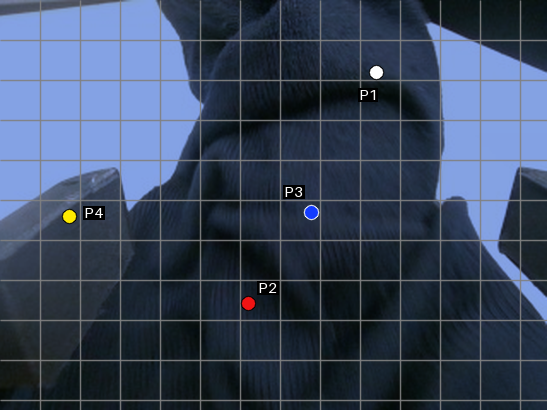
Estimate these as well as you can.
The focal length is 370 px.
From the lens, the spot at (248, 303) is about 0.115 m away.
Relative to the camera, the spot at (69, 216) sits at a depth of 0.065 m.
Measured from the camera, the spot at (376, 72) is 0.128 m away.
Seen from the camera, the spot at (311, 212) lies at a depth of 0.118 m.
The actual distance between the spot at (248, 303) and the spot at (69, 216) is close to 0.064 m.
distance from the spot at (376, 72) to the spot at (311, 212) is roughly 0.055 m
